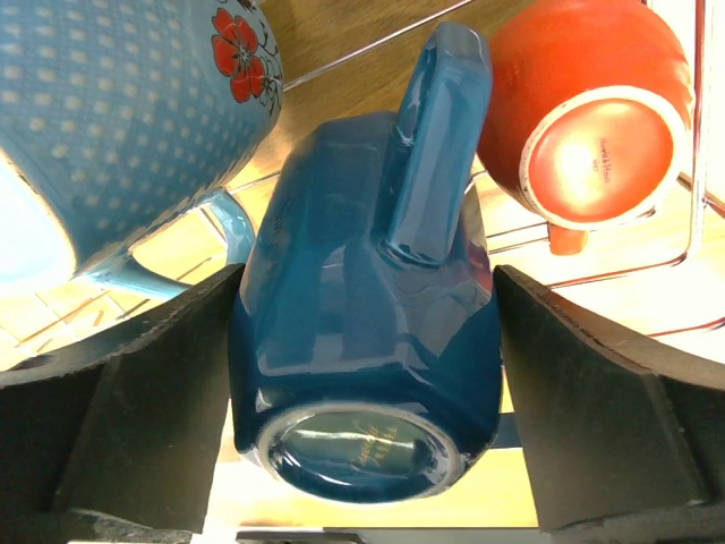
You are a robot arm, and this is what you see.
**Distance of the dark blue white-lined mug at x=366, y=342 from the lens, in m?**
It's about 0.089 metres away.

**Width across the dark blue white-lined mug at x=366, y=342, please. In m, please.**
The dark blue white-lined mug at x=366, y=342: about 0.061 metres.

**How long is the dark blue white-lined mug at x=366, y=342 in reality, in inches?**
About 4.0 inches.

